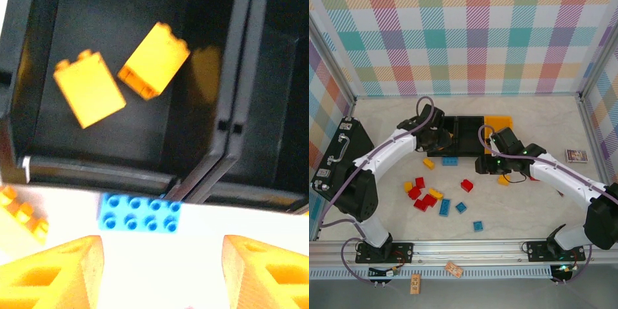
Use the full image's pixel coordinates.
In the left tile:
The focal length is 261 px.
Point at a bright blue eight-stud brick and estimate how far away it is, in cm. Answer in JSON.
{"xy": [139, 213], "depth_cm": 19.7}
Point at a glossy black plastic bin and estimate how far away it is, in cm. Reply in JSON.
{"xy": [8, 70], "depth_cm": 11.3}
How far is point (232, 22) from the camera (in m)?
0.148
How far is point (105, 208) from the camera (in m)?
0.189
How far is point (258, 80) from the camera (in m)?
0.244
